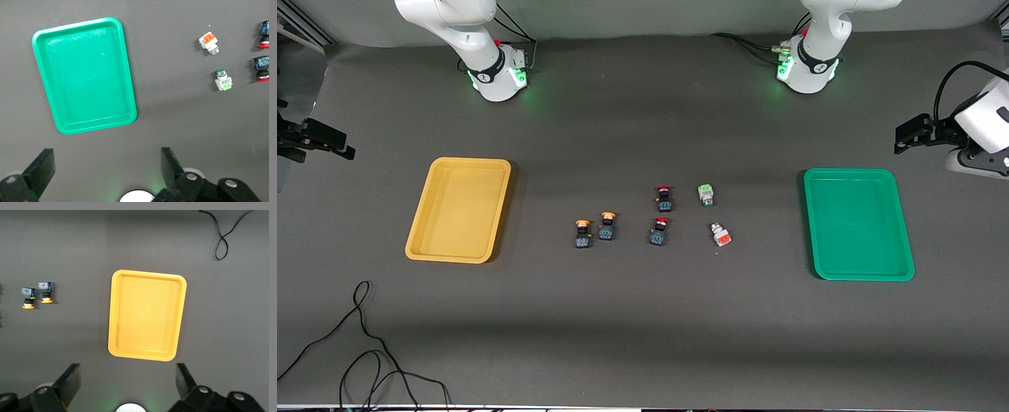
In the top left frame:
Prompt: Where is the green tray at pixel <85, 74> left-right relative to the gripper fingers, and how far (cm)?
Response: Left by 9.8 cm.

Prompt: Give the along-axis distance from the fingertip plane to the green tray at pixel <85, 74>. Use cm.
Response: 42.0 cm.

